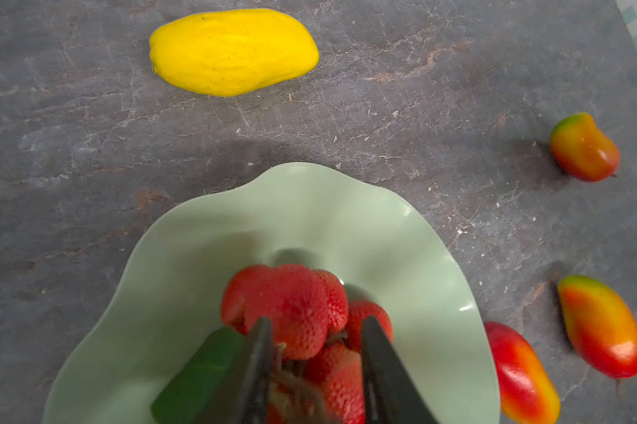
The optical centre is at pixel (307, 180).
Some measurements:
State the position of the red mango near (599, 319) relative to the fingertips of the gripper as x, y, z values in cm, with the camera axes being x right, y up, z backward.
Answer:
[26.0, -7.3, -16.0]
